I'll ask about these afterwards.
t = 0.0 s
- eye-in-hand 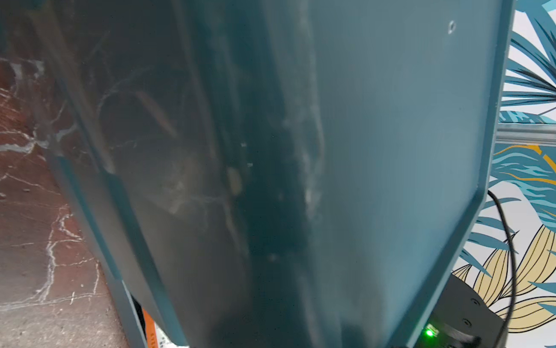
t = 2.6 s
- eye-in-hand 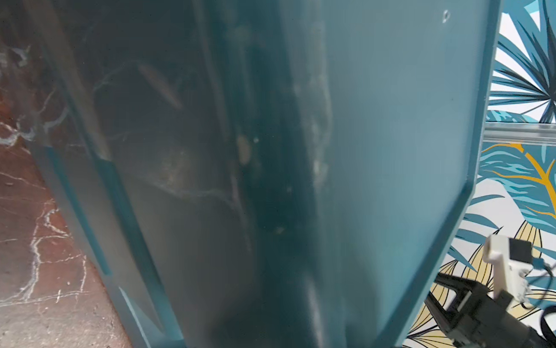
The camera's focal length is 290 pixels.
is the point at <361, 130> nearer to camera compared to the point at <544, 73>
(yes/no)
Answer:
yes
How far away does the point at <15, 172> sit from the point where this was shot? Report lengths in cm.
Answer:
19.6
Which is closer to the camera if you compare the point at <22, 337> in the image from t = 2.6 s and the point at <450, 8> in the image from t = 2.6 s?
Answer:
point at <450, 8> in the image from t = 2.6 s
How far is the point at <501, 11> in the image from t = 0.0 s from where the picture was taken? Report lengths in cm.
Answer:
13.1
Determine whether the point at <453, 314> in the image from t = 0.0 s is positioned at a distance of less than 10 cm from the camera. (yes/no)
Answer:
no
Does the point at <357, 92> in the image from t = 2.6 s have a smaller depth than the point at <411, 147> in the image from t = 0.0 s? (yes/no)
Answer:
yes
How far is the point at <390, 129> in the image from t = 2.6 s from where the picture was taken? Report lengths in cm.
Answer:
8.1
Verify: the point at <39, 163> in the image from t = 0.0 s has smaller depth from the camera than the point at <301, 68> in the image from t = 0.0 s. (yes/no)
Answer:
no
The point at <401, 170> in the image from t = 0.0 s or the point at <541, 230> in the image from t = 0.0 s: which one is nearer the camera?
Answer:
point at <401, 170> in the image from t = 0.0 s
